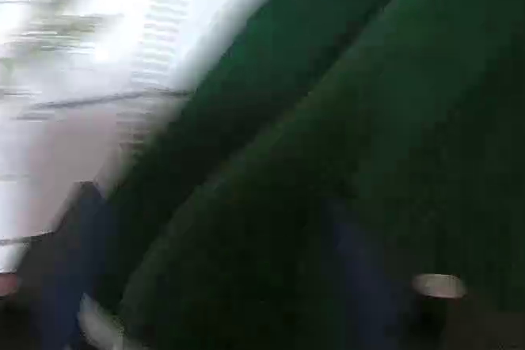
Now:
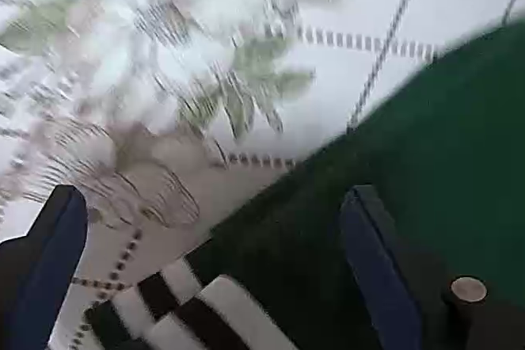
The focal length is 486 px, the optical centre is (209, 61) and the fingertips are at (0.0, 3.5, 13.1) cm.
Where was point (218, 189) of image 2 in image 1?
[42, 139]
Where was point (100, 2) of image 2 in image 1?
out of view
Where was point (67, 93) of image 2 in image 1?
out of view
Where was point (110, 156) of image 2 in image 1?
out of view
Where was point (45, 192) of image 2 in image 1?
out of view
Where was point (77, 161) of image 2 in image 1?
out of view
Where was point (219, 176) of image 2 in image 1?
[39, 127]
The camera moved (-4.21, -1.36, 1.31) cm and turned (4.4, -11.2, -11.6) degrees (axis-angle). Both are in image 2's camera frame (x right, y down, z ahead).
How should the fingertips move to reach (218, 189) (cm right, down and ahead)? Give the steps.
Same point in image 1: (42, 139)
Lens distortion: too large to triangulate
Estimated depth ≈ 19.0 cm
Right of the camera = (x - centre x) · depth / focal length = (218 - 209) · 19.0 / 486 = 0.4 cm
Down from the camera = (y - centre y) · depth / focal length = (189 - 61) · 19.0 / 486 = 5.0 cm
From the fingertips = (right, down, depth) - fingertips = (0.4, 5.0, 19.0) - (0.0, 3.5, 13.1) = (0.4, 1.5, 5.9) cm
Between the fingers? no
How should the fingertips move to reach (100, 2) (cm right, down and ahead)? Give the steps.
Same point in image 1: out of view, so can't triangulate
Estimated depth ≈ 20.6 cm
Right of the camera = (x - centre x) · depth / focal length = (100 - 209) · 20.6 / 486 = -4.6 cm
Down from the camera = (y - centre y) · depth / focal length = (2 - 61) · 20.6 / 486 = -2.5 cm
From the fingertips = (right, down, depth) - fingertips = (-4.6, -2.5, 20.6) - (0.0, 3.5, 13.1) = (-4.6, -6.0, 7.5) cm
Between the fingers? no
